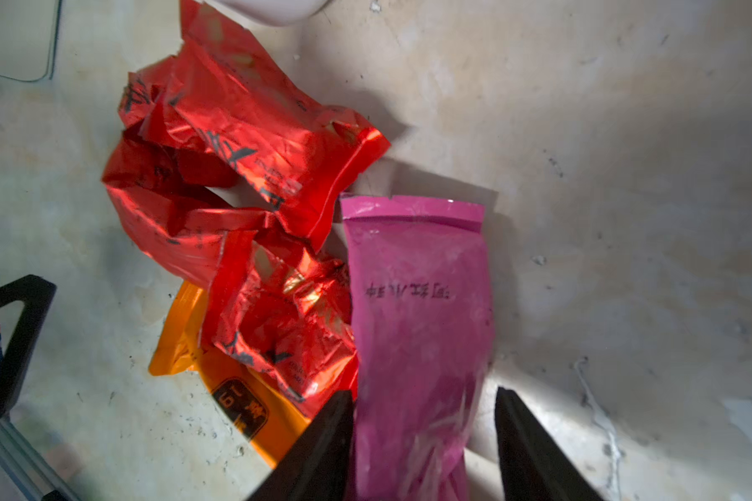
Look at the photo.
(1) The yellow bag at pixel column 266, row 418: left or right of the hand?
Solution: left
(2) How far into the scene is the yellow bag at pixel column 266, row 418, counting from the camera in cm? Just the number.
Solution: 13.8
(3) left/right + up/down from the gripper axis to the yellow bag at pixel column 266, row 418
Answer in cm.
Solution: left 7.2, then down 4.4
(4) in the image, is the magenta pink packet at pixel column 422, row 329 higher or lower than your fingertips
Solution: higher
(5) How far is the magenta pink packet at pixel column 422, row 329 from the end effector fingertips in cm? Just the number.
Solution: 3.1
